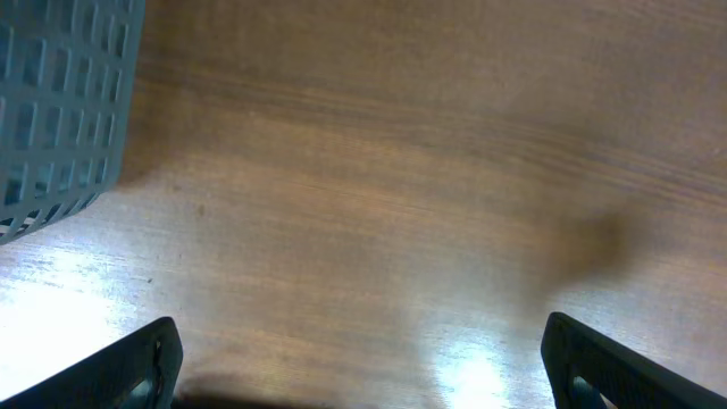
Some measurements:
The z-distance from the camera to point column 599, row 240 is 400 millimetres.
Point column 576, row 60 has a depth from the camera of 373 millimetres.
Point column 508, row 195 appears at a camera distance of 387 millimetres.
